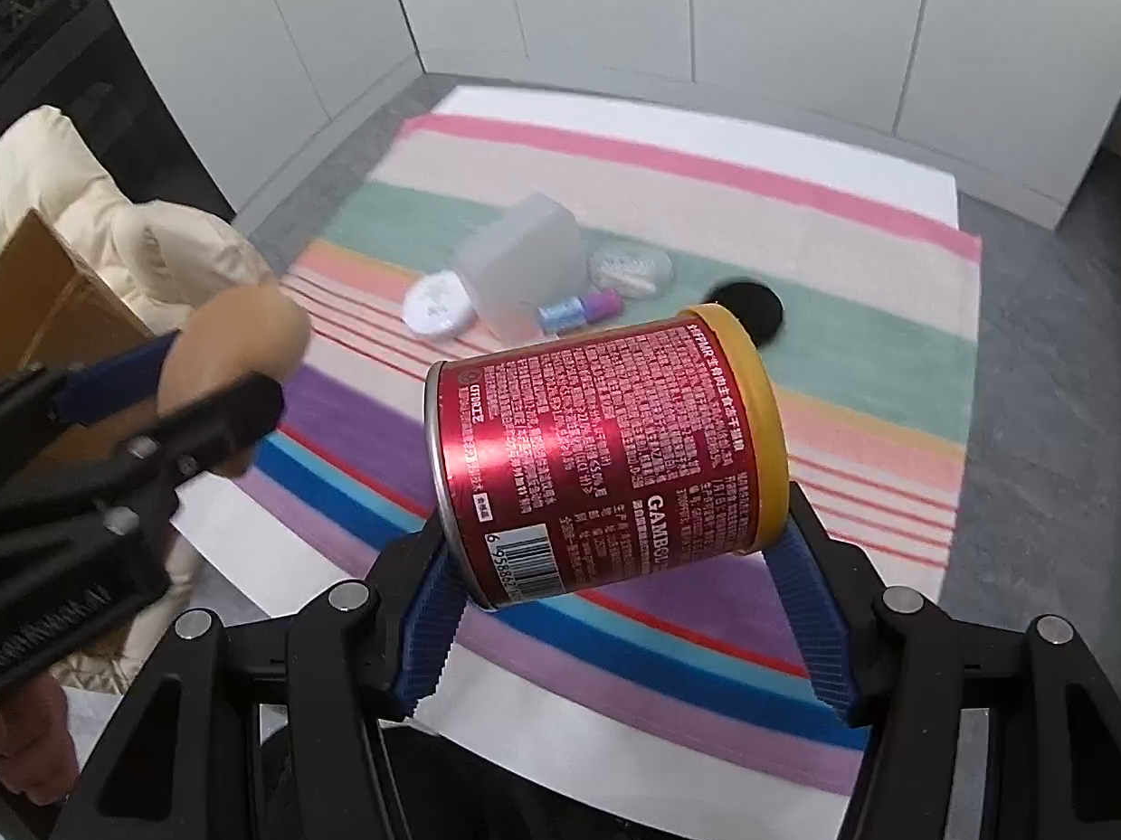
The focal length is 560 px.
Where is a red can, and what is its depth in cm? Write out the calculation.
Location: (614, 454)
Opposite edges: (436, 492), (778, 418)
Size in the image = √((778 − 436)² + (492 − 418)²) = 350 px
Real size ≈ 6.0 cm
Depth = focal length × real size / size in the image = 560 × 6.0 / 350 = 9.6 cm
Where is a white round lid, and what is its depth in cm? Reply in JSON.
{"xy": [438, 307], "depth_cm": 38.1}
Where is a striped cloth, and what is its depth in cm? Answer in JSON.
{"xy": [689, 654], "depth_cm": 26.1}
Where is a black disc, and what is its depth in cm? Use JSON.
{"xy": [750, 303], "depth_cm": 36.8}
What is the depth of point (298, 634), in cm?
6.1
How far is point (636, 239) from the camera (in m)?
0.423
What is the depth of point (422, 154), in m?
0.514
